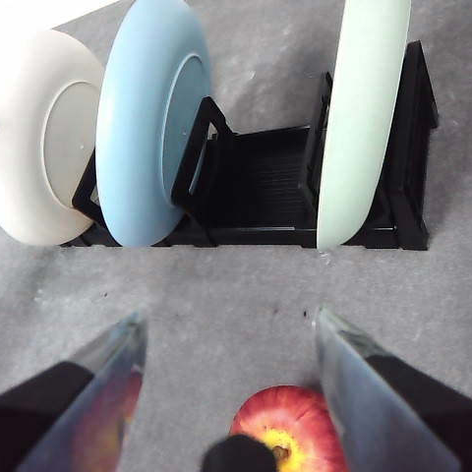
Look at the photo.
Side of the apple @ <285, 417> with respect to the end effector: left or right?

Right

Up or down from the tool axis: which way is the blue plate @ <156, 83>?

Up

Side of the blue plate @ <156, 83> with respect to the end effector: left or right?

Left

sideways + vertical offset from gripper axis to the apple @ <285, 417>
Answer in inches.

1.1 inches right, 4.2 inches down

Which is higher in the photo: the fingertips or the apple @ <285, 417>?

The fingertips

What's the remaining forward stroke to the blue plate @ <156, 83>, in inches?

Approximately 7.0 inches

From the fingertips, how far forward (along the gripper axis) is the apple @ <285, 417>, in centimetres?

Approximately 7.3 centimetres

